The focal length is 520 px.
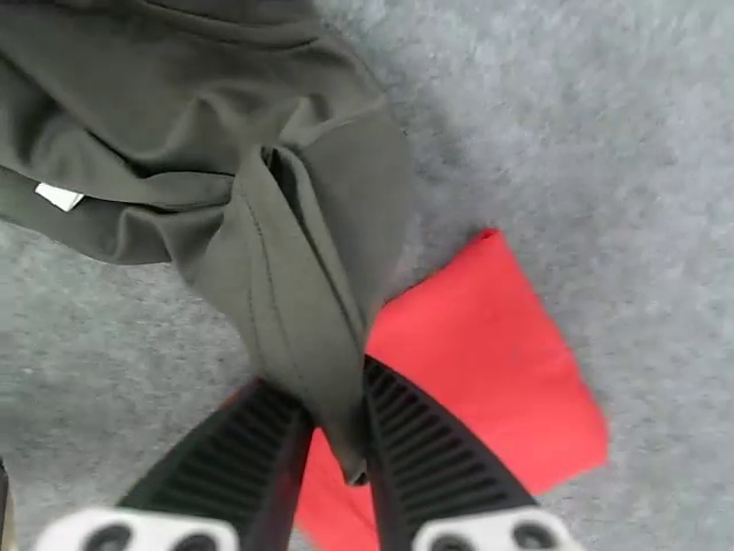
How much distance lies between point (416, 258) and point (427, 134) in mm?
64

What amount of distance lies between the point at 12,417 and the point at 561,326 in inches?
11.64

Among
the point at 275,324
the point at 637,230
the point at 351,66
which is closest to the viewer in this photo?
the point at 275,324

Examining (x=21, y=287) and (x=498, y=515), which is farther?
(x=21, y=287)

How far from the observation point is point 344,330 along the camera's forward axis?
0.399 feet

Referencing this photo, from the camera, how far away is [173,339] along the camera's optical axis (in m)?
0.256

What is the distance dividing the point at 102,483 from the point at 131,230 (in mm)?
144

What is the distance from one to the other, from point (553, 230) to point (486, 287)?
0.058 meters

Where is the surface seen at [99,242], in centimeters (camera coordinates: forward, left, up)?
(21.7, 11.7, 1.4)

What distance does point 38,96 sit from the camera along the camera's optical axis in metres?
0.195

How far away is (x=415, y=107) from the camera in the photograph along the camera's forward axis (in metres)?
0.254

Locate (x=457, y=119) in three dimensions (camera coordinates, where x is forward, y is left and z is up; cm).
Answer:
(26.1, -4.0, 7.9)

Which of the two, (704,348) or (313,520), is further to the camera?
(704,348)

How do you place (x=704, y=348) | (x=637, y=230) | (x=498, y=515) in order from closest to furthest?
(x=498, y=515), (x=637, y=230), (x=704, y=348)

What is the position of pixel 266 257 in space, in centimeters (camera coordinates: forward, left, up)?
(12.1, 2.6, 0.4)

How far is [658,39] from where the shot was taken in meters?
0.277

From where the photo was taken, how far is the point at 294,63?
0.711ft

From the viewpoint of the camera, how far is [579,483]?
13.93 inches

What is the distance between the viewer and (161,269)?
0.245 metres

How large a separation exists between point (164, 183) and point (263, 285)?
4.59 inches

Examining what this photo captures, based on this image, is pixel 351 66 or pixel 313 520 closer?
pixel 351 66

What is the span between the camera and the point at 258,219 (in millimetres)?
123

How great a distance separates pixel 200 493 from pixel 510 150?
0.775 ft
